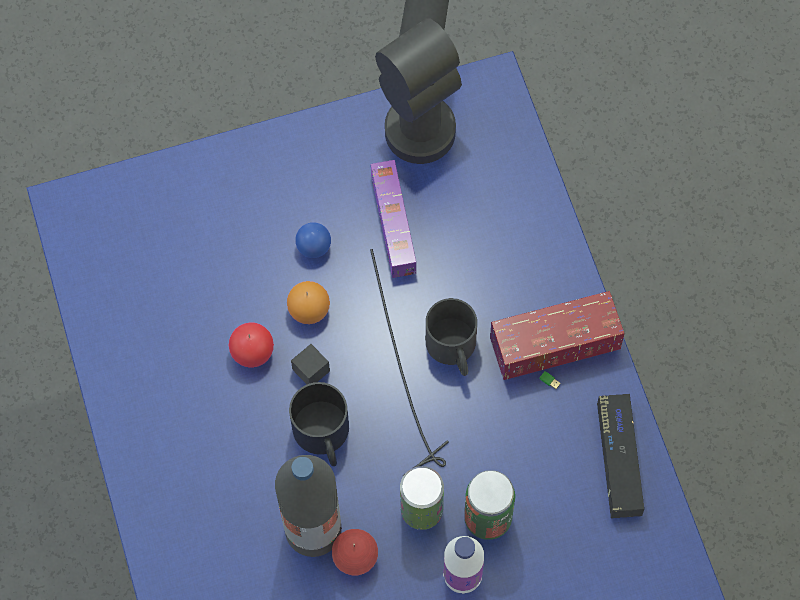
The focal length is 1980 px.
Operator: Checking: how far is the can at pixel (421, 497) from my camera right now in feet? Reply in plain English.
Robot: 9.7 feet or so.
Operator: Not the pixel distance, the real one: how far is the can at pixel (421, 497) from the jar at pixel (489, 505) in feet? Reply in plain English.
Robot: Around 0.3 feet, point to point.
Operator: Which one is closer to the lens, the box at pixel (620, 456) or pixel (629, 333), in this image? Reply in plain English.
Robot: That would be the box at pixel (620, 456).
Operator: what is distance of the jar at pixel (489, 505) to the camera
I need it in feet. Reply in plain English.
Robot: Roughly 9.6 feet from the viewpoint.
